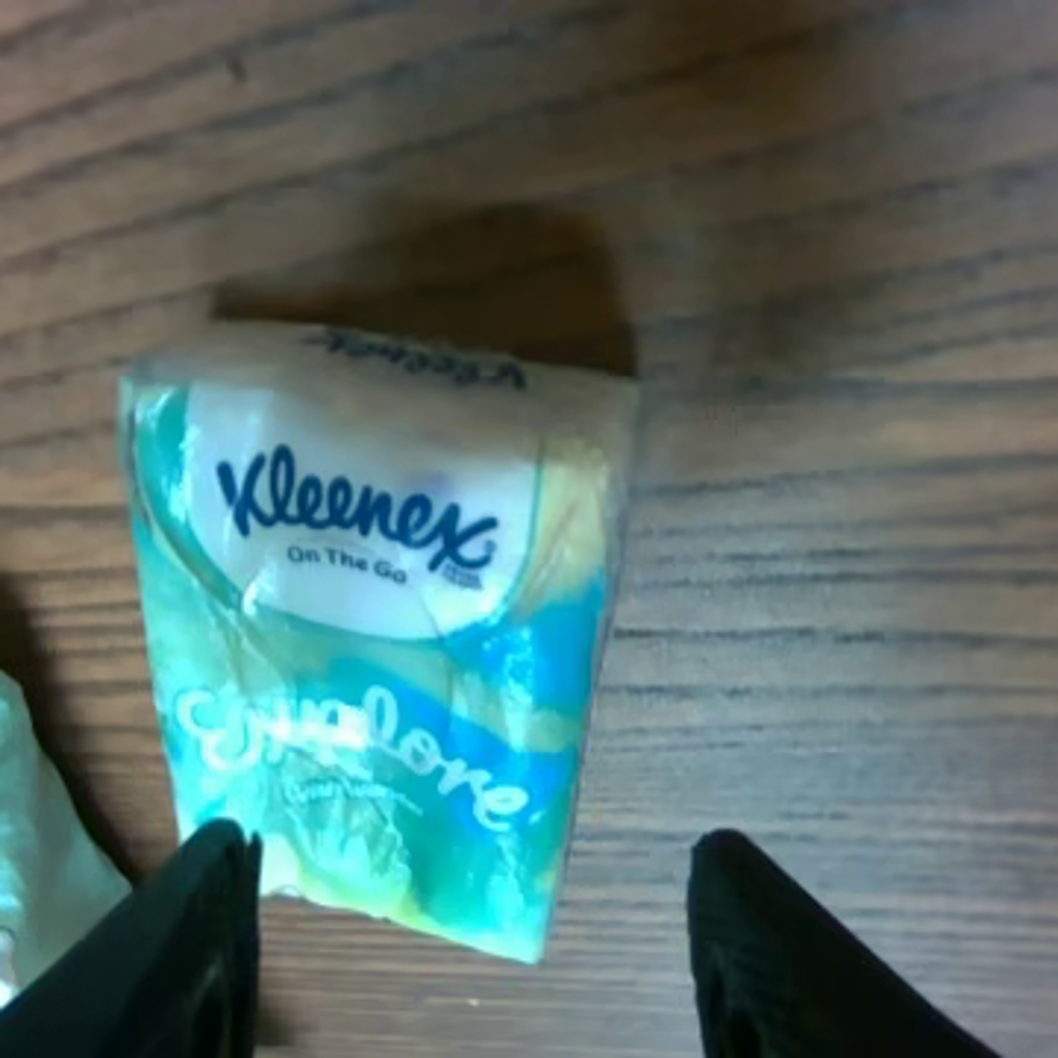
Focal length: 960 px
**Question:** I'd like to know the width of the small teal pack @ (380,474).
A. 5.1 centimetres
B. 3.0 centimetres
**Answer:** A

